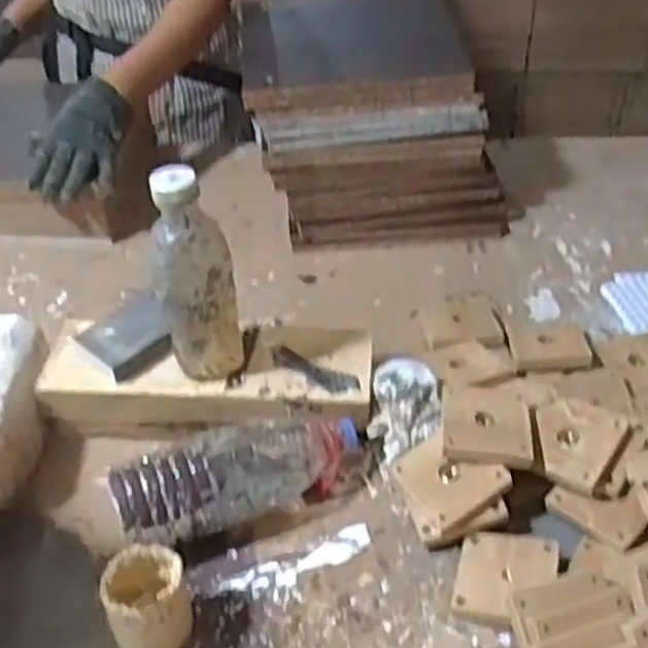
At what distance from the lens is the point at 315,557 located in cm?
72.1

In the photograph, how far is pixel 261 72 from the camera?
1.004m

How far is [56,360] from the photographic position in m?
0.838

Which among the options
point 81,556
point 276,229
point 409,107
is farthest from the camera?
point 276,229

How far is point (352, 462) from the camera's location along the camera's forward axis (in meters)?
0.815

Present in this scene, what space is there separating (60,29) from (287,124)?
0.633 m

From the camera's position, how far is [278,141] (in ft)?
3.338

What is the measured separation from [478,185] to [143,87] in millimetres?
528

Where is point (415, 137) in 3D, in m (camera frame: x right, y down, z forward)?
(0.118, -0.238, 1.033)

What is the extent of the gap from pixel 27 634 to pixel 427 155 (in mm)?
731

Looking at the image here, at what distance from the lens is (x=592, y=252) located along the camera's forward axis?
107.9cm

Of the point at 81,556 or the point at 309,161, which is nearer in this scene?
the point at 81,556

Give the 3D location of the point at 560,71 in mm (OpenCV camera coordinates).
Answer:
(607, -644, 2076)

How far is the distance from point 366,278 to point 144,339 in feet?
1.078

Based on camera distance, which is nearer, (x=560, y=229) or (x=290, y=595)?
(x=290, y=595)

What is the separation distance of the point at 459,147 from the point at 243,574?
24.43 inches

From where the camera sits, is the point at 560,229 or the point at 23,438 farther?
the point at 560,229

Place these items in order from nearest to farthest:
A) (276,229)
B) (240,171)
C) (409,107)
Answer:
(409,107)
(276,229)
(240,171)

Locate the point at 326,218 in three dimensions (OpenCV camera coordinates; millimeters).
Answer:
(3, -139, 1065)

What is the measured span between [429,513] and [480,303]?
0.343m

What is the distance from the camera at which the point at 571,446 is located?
29.09 inches

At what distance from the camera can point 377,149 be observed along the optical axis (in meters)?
1.031

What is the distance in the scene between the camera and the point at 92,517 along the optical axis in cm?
76.0
